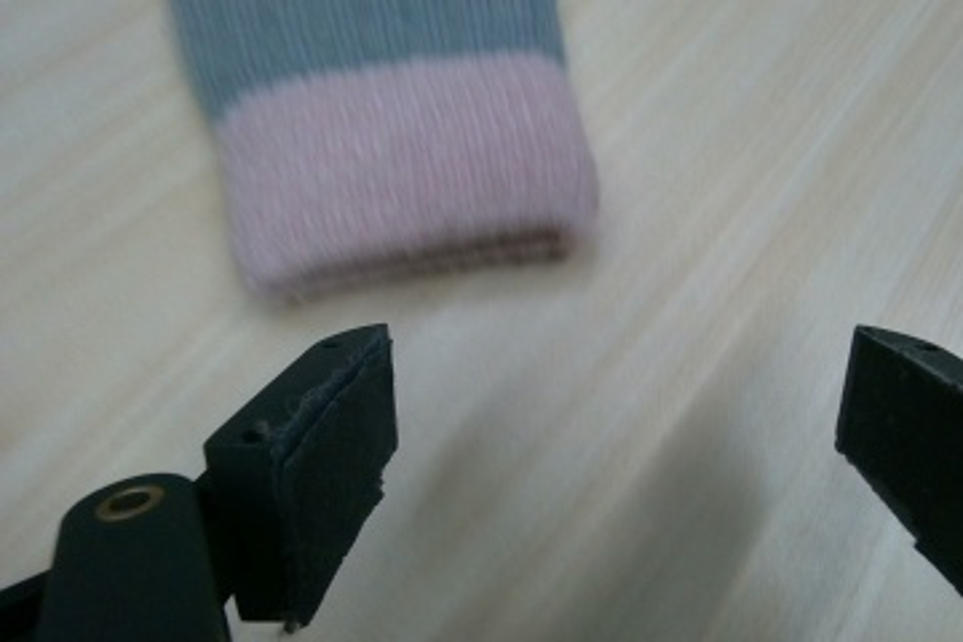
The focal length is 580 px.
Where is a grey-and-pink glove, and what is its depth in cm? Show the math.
Pixel: (402, 148)
Endpoints: (217, 152), (574, 94)
Span in the image = sqrt((574 - 217)^2 + (152 - 94)^2) = 362 px
Physical span: about 8.3 cm
Distance from the camera = focal length * physical span / span in the image = 580 * 8.3 / 362 = 13.3 cm
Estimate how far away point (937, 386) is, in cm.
7.3
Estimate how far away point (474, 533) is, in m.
0.12
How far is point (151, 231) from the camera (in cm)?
13.8
